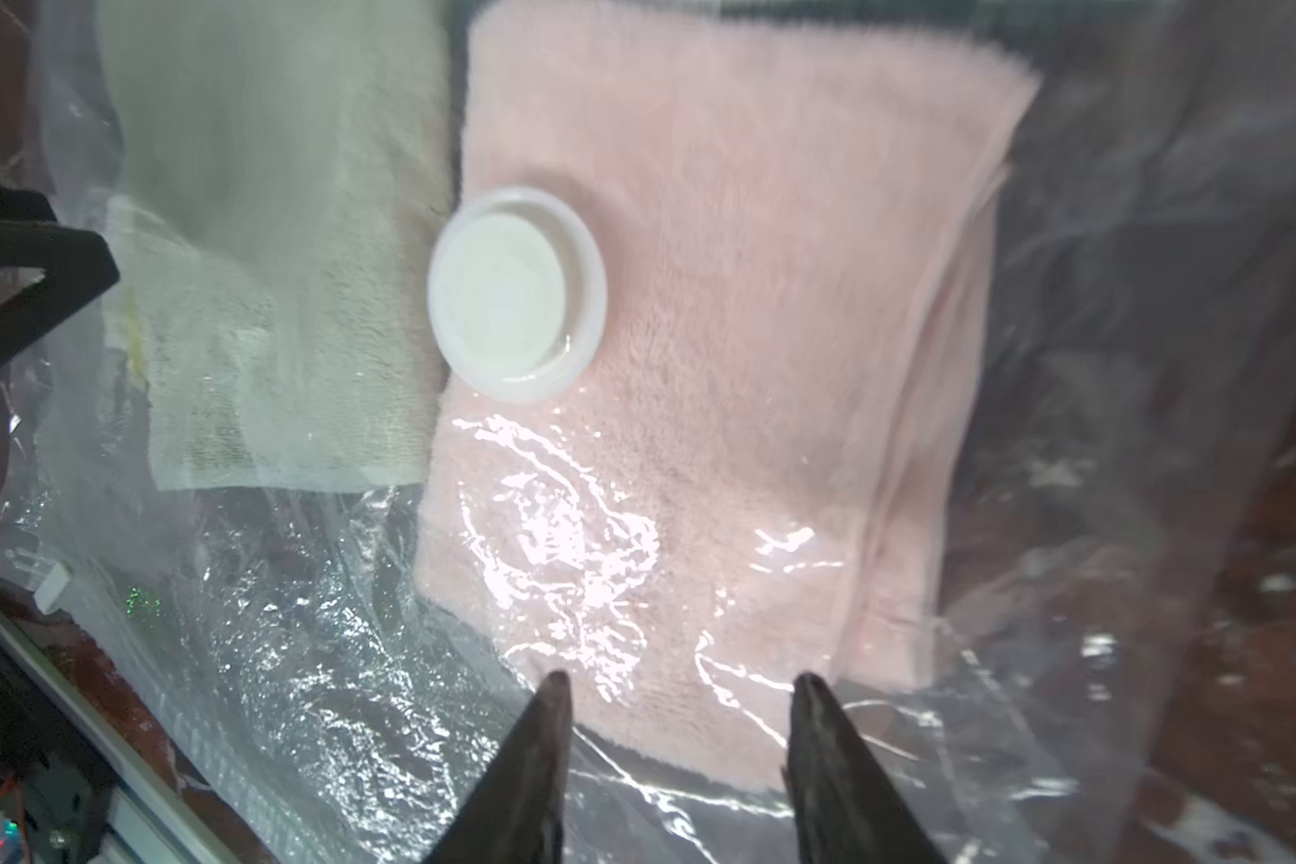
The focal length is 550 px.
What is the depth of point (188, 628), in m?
0.283
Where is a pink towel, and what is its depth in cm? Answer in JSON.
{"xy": [683, 530], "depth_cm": 14.7}
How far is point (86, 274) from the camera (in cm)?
16.3
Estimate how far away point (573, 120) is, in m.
0.142
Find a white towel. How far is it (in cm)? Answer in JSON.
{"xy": [278, 82], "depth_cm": 18.6}
